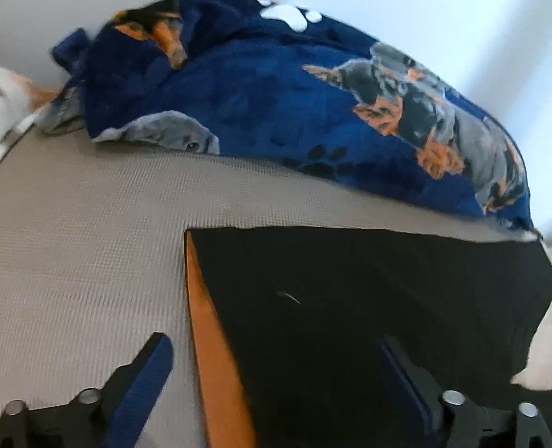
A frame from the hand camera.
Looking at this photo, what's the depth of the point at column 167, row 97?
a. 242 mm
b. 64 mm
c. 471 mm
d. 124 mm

a.

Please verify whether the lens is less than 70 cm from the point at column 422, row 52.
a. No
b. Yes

b.

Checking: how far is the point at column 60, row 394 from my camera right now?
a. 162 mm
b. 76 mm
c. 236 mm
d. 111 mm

d.

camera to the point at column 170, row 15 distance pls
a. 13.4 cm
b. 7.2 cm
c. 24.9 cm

c.

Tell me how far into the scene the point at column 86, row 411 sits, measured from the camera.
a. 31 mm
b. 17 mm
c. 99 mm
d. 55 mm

d.

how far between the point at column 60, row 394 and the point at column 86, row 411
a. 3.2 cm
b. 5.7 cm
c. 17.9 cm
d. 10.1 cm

d.

